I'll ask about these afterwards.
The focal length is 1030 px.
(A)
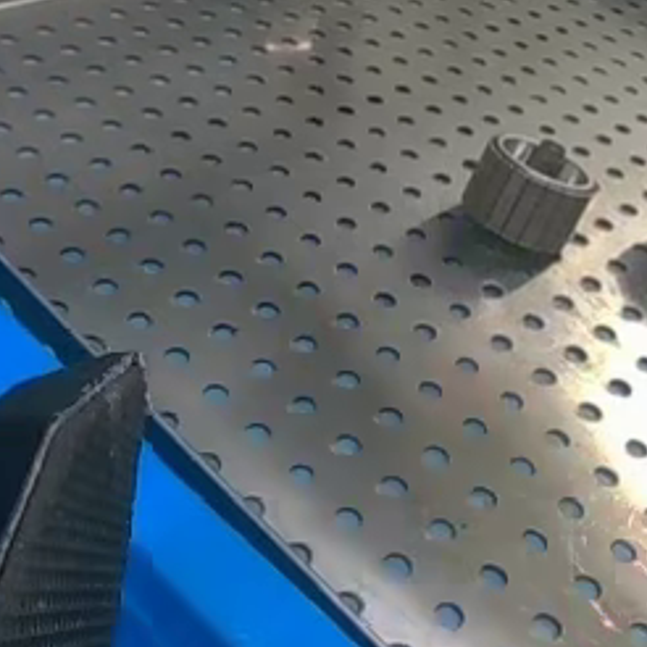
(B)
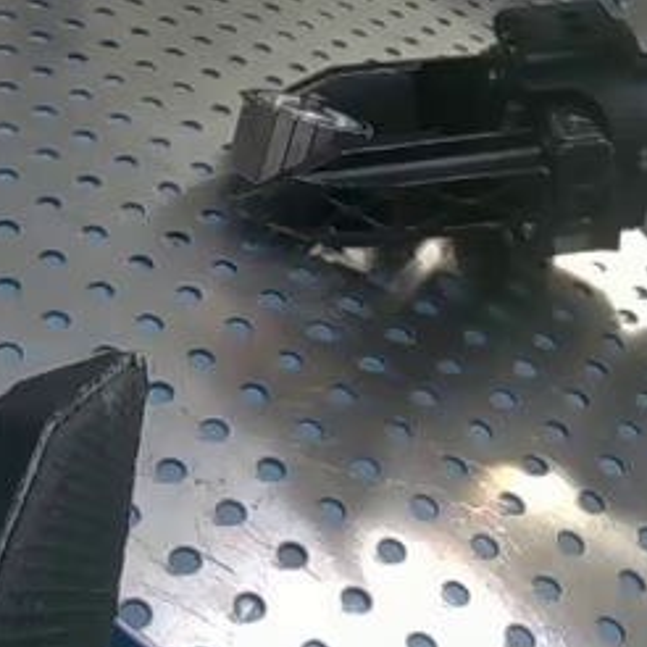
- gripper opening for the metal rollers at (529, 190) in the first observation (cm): 3
